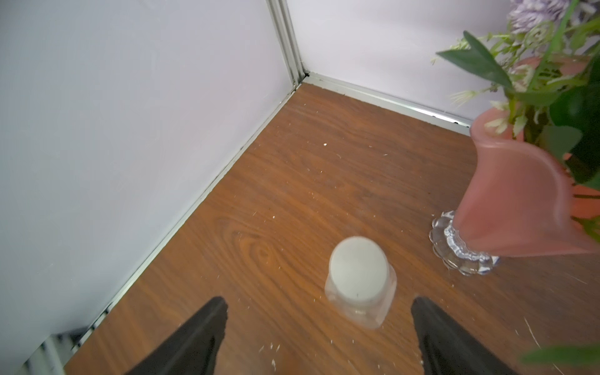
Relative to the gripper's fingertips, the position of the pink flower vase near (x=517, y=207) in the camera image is higher.
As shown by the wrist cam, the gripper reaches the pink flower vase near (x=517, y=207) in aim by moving up.
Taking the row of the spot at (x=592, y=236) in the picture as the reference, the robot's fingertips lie below it.
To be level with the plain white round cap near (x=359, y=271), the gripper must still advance 37 mm.
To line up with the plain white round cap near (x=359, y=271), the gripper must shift right.
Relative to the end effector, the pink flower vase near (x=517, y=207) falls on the right.
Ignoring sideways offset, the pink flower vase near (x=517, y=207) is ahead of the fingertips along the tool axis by 64 mm.
